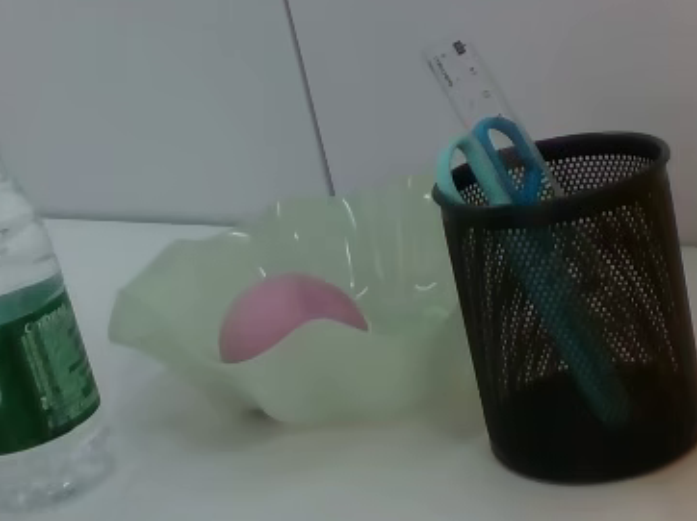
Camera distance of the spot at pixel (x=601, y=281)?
Around 38.9 cm.
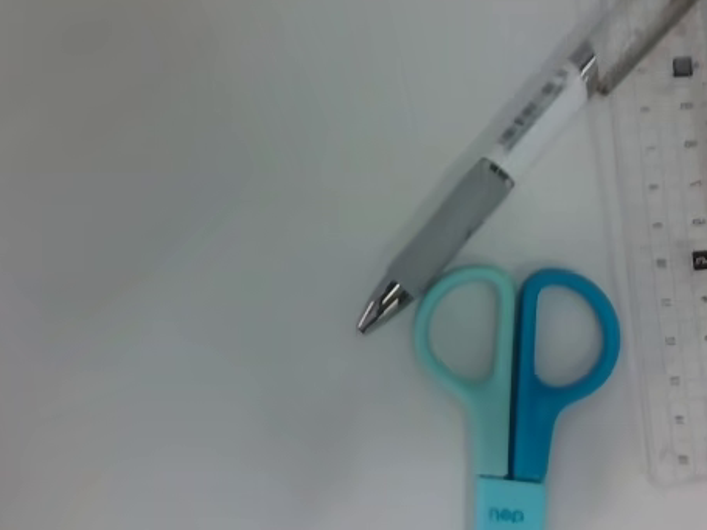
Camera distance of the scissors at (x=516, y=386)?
Around 24.7 cm.
